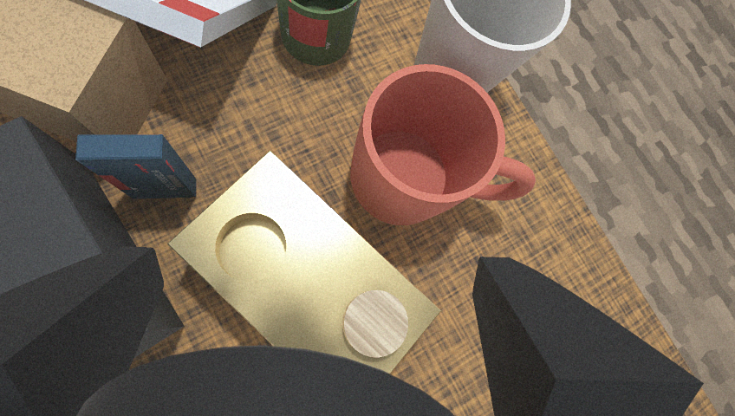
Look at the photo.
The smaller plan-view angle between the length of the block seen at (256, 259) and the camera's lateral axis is 42 deg.
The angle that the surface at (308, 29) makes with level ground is 89 deg.
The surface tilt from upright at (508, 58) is 6 deg.
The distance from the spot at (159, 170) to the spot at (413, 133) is 15.3 centimetres.
